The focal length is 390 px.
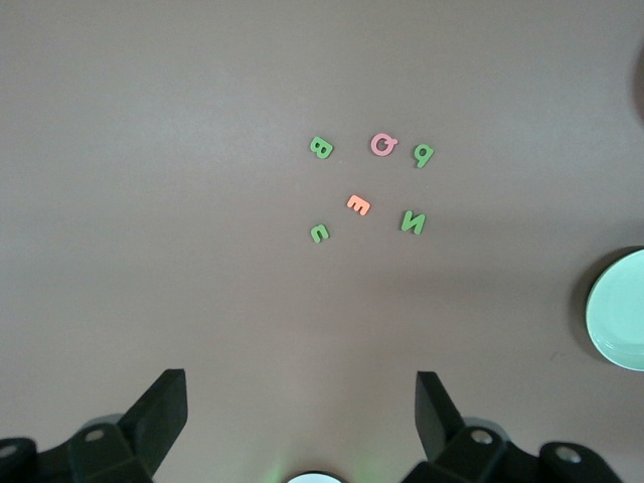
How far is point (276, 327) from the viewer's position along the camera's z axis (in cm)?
65.5

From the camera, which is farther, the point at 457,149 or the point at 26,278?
the point at 26,278

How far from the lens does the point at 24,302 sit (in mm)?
675

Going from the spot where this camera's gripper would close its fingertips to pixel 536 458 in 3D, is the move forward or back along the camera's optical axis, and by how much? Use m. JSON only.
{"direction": "back", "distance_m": 0.062}

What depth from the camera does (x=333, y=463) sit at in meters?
0.699

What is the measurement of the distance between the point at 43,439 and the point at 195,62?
734 millimetres

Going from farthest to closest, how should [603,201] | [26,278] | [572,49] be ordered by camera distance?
[26,278]
[603,201]
[572,49]

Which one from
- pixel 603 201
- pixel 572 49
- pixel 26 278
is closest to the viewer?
pixel 572 49

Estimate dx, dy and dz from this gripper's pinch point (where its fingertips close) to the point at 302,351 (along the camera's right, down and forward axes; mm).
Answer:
(-28, 117, 497)

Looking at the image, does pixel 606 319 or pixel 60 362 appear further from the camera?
pixel 60 362

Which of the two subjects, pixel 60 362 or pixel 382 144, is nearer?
pixel 382 144

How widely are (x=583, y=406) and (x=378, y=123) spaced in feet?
1.896

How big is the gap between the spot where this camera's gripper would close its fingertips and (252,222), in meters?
0.482

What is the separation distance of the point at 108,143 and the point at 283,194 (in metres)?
0.290

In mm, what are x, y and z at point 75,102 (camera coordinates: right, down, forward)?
(-389, -225, 603)

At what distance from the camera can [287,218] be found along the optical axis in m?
0.619

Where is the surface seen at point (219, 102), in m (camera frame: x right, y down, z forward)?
(-0.160, -0.219, 0.591)

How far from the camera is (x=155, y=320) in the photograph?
0.666 metres

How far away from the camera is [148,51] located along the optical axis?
58.3 centimetres

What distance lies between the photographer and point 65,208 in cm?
63.8

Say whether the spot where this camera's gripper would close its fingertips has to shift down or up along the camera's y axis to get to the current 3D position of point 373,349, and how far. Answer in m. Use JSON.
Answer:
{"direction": "down", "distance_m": 0.111}

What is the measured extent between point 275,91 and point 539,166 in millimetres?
413

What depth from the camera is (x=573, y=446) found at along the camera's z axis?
0.099m

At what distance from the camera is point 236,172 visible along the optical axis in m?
0.610

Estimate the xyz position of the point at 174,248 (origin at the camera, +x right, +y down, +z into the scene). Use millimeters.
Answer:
(-247, 4, 639)

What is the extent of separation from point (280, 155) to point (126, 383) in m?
0.490

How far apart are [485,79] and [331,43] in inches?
9.05
